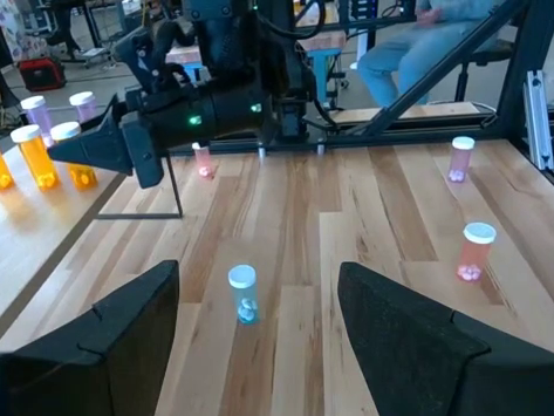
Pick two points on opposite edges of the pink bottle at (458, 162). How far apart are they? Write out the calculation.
Real size ≈ 6.4 cm
Opposite edges: (454, 180), (464, 137)
Apparent size = √((464 − 454)² + (180 − 137)²) = 44 px
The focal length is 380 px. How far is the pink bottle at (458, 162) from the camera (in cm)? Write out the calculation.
Depth = focal length × real size ÷ apparent size = 380 × 6.4 ÷ 44 = 55.3 cm
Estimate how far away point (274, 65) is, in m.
0.33
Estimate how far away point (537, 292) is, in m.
0.38
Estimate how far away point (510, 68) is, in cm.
58.9
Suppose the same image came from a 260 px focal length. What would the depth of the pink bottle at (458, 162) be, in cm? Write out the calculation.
Depth = focal length × real size ÷ apparent size = 260 × 6.4 ÷ 44 = 37.8 cm
